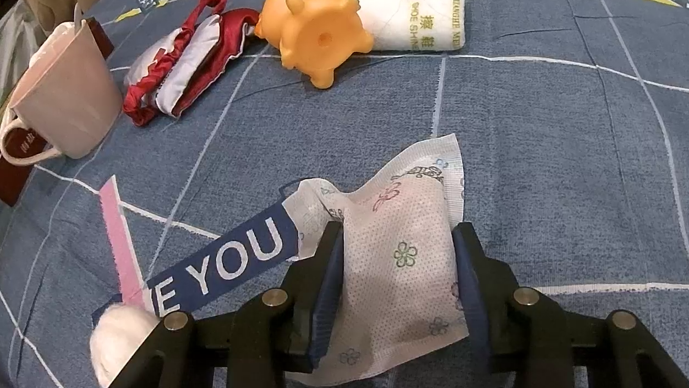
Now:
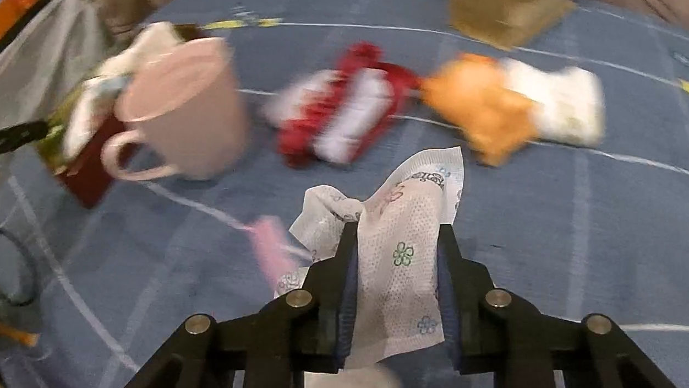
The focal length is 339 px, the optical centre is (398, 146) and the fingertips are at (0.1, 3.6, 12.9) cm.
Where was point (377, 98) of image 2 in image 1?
[210, 41]
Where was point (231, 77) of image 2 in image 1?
[85, 48]
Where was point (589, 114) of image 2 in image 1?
[445, 10]
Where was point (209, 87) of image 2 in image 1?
[64, 62]
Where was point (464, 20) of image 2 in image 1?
out of view
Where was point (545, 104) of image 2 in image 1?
[393, 10]
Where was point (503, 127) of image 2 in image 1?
[319, 38]
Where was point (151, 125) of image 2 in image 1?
[24, 108]
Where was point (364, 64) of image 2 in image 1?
[211, 13]
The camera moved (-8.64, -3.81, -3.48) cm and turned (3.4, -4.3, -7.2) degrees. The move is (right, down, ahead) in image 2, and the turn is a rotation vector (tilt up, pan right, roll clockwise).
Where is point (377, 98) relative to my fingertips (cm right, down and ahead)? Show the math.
Same point in image 1: (210, 41)
Lens distortion: too large to triangulate
Depth by eye ≈ 24.0 cm
Right of the camera = (x - centre x) × depth / focal length = (377 - 398) × 24.0 / 339 = -1.5 cm
Down from the camera = (y - centre y) × depth / focal length = (98 - 146) × 24.0 / 339 = -3.4 cm
Offset = (right, down, depth) - fingertips = (-1.5, -3.4, 24.0) - (0.1, 3.6, 12.9) = (-1.6, -7.0, 11.1) cm
Between the fingers? no
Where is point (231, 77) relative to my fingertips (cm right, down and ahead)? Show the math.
Same point in image 1: (85, 48)
Lens distortion: too large to triangulate
Depth by eye ≈ 22.7 cm
Right of the camera ≈ -12.4 cm
Down from the camera ≈ -5.1 cm
Offset = (right, down, depth) - fingertips = (-12.4, -5.1, 22.7) - (0.1, 3.6, 12.9) = (-12.5, -8.7, 9.8) cm
Between the fingers? no
